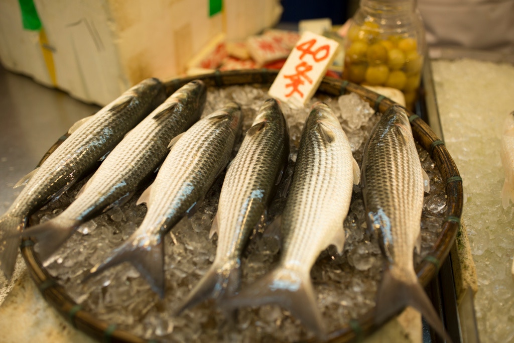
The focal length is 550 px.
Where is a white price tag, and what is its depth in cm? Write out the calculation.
Location: (303, 69)
Opposite edges: (282, 101), (326, 37)
Apparent span = √((326 − 282)² + (101 − 37)²) = 78 px
Actual span ≈ 12.0 cm
Depth = focal length × actual span / apparent span = 550 × 12.0 / 78 = 84.6 cm
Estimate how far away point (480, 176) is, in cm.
79.5
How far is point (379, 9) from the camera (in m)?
0.908
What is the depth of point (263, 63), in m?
1.088
